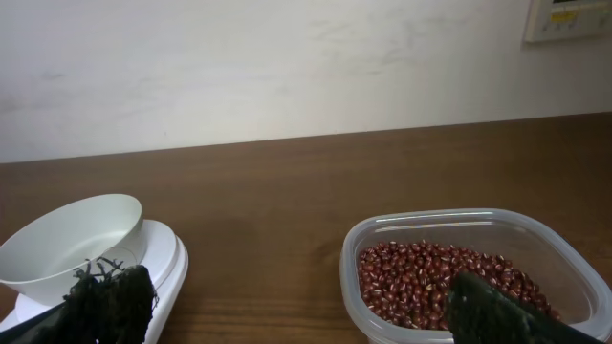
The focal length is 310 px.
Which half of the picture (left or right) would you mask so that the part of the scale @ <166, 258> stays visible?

right

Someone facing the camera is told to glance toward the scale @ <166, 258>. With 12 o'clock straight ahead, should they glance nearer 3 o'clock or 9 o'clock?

3 o'clock

